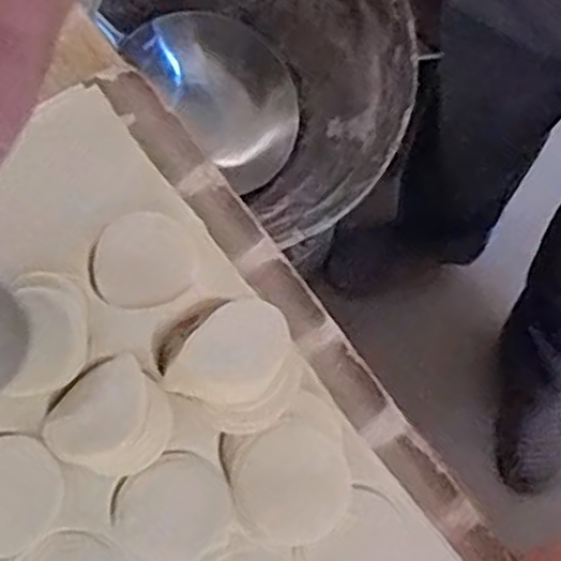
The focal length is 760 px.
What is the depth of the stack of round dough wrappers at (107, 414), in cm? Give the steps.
Endpoints: (62, 461), (154, 381)
Real span ≈ 6.8 cm
Apparent span = √((154 - 62)² + (461 - 381)²) = 122 px
Depth = focal length × real span / apparent span = 760 × 6.8 / 122 = 42.4 cm
